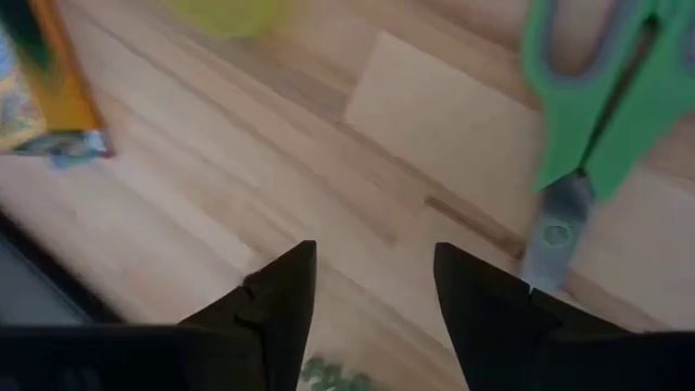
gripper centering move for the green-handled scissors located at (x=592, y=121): right 7 cm, then up 4 cm
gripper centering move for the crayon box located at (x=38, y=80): left 20 cm, then up 5 cm
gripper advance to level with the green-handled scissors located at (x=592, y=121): 2 cm
